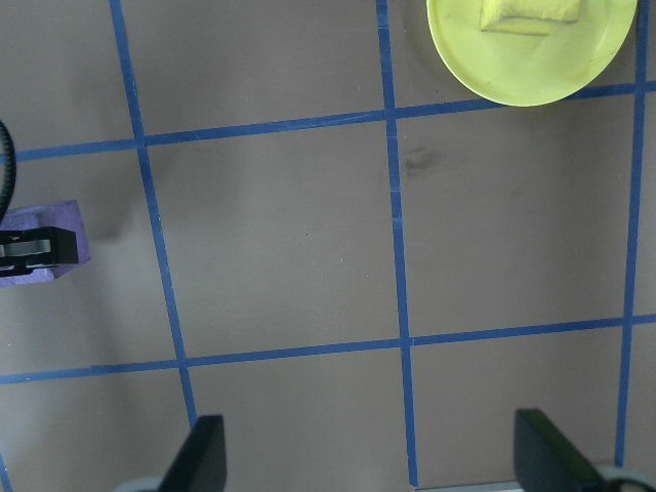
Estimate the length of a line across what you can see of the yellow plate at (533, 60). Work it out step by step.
Physical size: about 15.8 cm
Edges: (439, 53), (615, 53)
Size in the image = 615 - 439 = 176 px
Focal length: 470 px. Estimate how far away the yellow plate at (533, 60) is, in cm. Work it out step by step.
Distance = focal length * physical size / size in the image = 470 * 15.8 / 176 = 42.2 cm
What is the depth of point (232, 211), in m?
0.481
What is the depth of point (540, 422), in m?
0.133
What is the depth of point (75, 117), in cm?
45.8
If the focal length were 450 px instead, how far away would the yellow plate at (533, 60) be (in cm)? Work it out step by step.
Distance = focal length * physical size / size in the image = 450 * 15.8 / 176 = 40.4 cm
